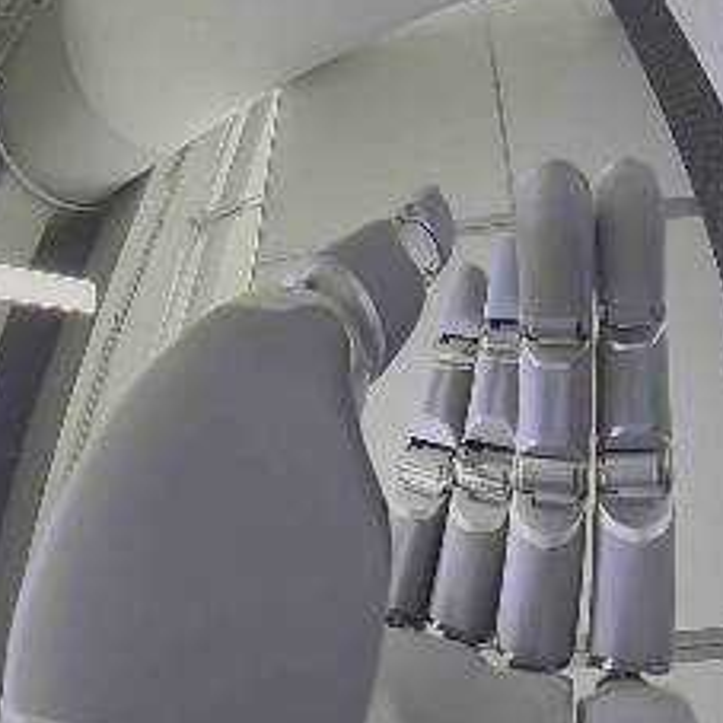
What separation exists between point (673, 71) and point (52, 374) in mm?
2152

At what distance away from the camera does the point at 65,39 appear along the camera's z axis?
115.5cm

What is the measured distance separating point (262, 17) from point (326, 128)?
2.156 feet

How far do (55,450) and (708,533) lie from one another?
82.27 inches

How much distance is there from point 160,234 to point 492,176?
1.510 meters

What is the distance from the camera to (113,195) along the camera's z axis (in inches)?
76.44

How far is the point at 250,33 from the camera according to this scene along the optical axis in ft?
3.602

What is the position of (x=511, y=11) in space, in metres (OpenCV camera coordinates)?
(0.595, -1.105, 1.455)

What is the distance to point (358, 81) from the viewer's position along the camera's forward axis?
1.710 m

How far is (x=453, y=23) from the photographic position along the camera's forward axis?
5.157 ft

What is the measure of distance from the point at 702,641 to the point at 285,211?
1.690 metres

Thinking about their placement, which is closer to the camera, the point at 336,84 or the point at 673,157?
the point at 673,157

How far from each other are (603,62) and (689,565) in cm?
124.0

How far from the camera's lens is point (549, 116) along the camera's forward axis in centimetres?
123.7

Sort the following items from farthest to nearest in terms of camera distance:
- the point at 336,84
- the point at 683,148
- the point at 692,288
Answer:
the point at 336,84
the point at 692,288
the point at 683,148

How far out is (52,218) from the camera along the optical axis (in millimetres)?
1644

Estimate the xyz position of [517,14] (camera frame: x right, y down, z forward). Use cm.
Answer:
(61.3, -108.2, 143.8)

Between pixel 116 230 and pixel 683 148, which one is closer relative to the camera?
pixel 683 148

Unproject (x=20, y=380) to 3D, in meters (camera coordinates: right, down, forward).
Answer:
(-1.539, 0.060, 1.601)

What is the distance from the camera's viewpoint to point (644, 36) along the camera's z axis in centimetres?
35.8

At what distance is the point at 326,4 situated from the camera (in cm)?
101.4

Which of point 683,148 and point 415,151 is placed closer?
point 683,148

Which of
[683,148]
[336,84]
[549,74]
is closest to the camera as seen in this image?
[683,148]
